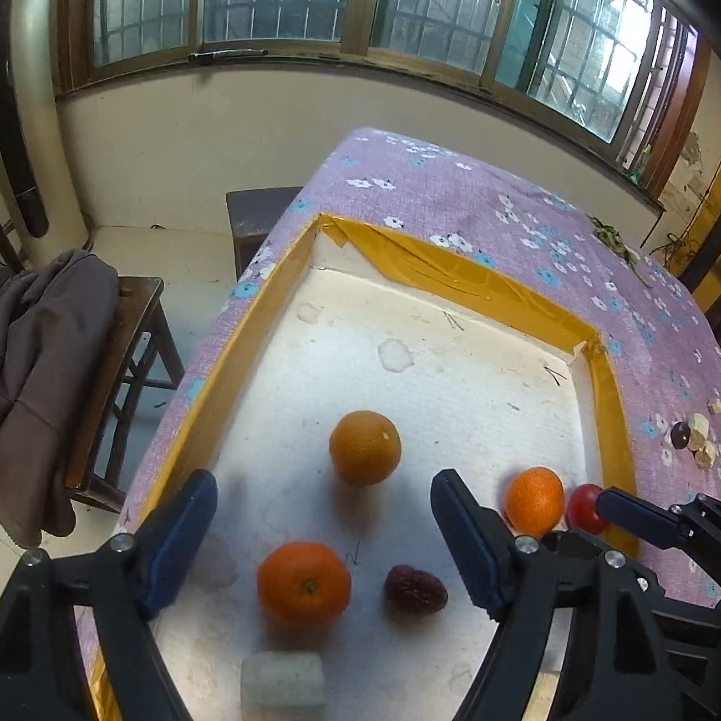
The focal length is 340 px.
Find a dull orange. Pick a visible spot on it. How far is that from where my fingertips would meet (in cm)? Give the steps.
Where the fingertips would meet: pixel (321, 470), depth ≈ 13.1 cm
Dull orange: pixel (365, 446), depth ≈ 13.0 cm
Ahead = object depth − fingertip depth = 13.0 − 13.1 = -0.1 cm
Right of the fingertips ≈ 1.7 cm
Down from the fingertips ≈ -1.0 cm
Straight-line distance = √(ahead² + right² + down²) = √((-0.1)² + 1.7² + (-1.0)²) = 2.0 cm
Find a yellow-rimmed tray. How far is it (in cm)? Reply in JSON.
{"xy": [445, 277], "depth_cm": 21.0}
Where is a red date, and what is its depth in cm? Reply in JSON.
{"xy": [416, 589], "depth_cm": 11.5}
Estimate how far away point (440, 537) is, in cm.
14.3
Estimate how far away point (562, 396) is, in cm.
20.4
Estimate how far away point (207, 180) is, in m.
1.21
